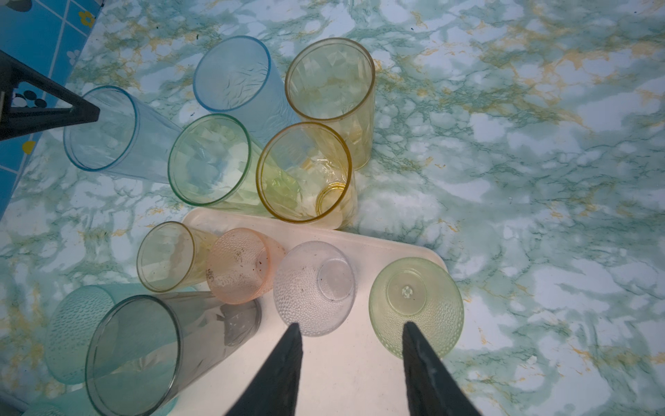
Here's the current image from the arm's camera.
side offset from the fingertips to the tall amber tumbler at (329, 84) (cm; positive means right):
-2.0
Up/down to aim the fingers at the tall amber tumbler at (329, 84) (camera frame):
up
remaining fingertip advance to the tray at (352, 376) (cm):
9.8
sideways offset of the tray at (352, 376) from fingertips (cm; count right as positive):
0.3
